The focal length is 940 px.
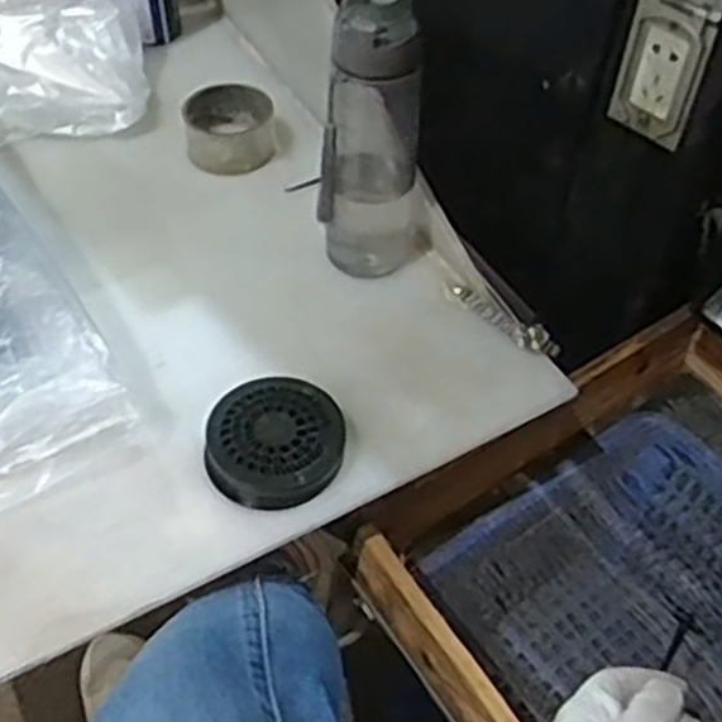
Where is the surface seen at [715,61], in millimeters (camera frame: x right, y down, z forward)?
(275, -233, 741)

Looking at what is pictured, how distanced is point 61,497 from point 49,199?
1.045 feet

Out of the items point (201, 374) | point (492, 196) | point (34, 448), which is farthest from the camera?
point (492, 196)

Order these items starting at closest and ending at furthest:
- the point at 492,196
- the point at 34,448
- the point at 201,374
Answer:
the point at 34,448
the point at 201,374
the point at 492,196

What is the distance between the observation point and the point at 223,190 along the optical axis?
86.0 cm

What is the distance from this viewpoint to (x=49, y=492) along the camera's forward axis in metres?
0.659

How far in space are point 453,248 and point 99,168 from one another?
1.127ft

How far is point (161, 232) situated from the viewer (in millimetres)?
832

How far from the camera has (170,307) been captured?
781mm

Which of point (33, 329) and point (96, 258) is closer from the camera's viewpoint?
point (33, 329)

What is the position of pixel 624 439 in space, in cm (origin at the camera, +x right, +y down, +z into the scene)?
(24.7, 7.4, 89.6)

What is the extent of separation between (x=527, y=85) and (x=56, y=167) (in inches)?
17.50

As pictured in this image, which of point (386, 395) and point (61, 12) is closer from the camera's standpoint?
point (386, 395)

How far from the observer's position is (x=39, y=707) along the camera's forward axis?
941 millimetres

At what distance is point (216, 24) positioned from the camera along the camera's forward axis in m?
1.029

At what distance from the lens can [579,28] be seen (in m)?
0.791

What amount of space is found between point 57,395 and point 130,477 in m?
0.080

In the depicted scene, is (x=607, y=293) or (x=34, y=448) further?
(x=607, y=293)

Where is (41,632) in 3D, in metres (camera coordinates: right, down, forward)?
(-0.204, 0.173, 0.593)

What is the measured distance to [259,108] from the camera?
899 millimetres

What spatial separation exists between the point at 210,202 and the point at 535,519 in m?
0.408

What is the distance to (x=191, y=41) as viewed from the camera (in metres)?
1.018

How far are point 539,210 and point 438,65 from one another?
0.530 feet
